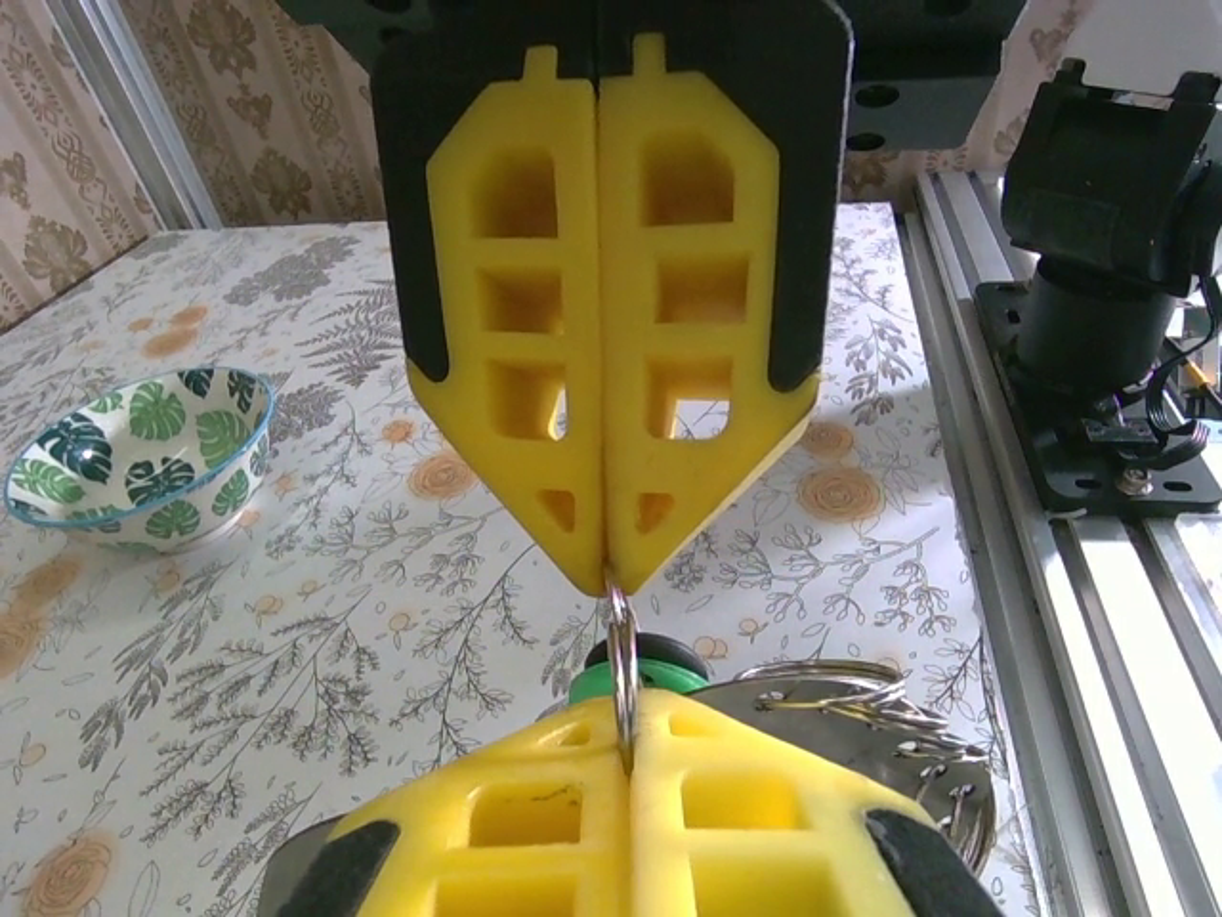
Input: I'm curious how wide the leaf-patterned bowl is. [centimeters]
Output: 11.9
Input: What's the range from the camera to the leaf-patterned bowl (centimeters)?
Output: 40.7
